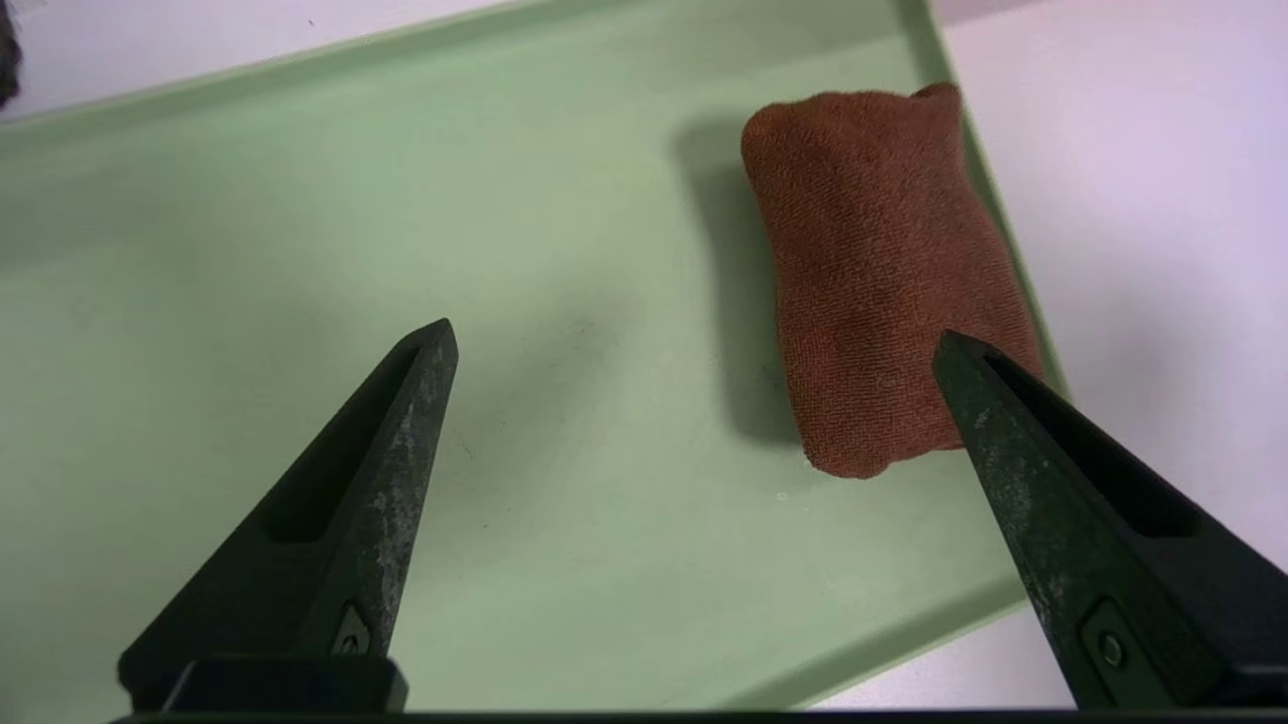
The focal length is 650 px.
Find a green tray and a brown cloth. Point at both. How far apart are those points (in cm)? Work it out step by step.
Green tray: at (471, 169), depth ≈ 23.4 cm
Brown cloth: at (892, 259), depth ≈ 18.8 cm
Difference across the image ≈ 14.0 cm
Depth difference = 23.4 - 18.8 = 4.6 cm
Straight-line distance = √(difference across the image² + depth difference²) = √(14.0² + 4.6²) = 14.7 cm
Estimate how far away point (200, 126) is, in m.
0.222
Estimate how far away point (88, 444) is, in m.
0.209
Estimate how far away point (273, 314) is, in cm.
22.0
